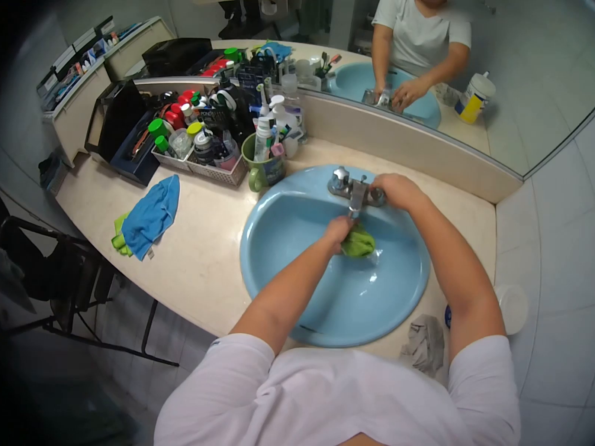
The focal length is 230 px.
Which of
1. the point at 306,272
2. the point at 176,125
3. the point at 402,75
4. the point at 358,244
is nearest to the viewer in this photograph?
the point at 306,272

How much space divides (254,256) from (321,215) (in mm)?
202

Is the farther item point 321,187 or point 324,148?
point 324,148

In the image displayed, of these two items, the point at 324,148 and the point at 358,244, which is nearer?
the point at 358,244

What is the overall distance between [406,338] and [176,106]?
3.000 ft

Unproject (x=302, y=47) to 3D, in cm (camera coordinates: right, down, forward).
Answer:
(-1.1, -93.1, 95.2)

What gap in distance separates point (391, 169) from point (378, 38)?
57.7 centimetres

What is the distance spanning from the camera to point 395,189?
0.40m

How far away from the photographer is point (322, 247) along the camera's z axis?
460mm

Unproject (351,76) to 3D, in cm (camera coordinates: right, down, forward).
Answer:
(20.7, -61.2, 78.7)

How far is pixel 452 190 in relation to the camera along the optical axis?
574 mm

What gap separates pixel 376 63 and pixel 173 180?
0.84m

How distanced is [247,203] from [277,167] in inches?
4.94

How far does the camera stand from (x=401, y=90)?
22.22 inches

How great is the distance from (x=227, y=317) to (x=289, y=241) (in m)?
0.24

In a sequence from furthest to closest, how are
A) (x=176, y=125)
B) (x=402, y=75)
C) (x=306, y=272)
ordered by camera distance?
(x=402, y=75) → (x=176, y=125) → (x=306, y=272)

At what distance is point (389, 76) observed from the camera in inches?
32.36

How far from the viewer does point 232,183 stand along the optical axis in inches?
23.39

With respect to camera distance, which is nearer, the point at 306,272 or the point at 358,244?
the point at 306,272

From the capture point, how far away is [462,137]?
64.6cm

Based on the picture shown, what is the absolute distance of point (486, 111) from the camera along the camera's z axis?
64.7 cm

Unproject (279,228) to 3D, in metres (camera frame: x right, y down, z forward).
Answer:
(-0.045, 0.012, 0.562)

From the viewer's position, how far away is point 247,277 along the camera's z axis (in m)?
0.52
